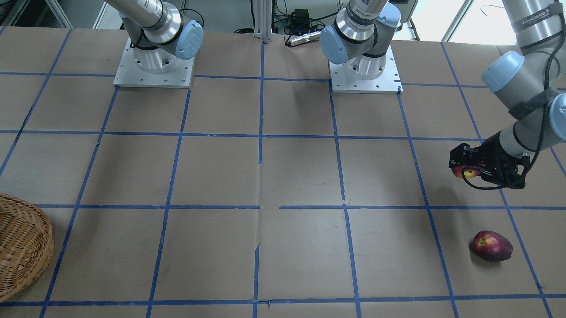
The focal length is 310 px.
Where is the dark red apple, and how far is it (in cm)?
(492, 246), 76.1 cm
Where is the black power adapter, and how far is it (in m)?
(300, 17), 2.233 m
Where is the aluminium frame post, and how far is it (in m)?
(262, 8), 1.086 m
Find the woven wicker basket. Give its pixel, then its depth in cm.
(27, 241), 76.0 cm
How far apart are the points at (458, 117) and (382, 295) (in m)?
0.659
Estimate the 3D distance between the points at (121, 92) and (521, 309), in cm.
130.5
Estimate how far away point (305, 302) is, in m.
0.739
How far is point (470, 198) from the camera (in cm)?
89.9
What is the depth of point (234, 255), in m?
0.782
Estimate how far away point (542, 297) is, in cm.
76.9
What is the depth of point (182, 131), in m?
0.967
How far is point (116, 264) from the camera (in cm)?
76.5
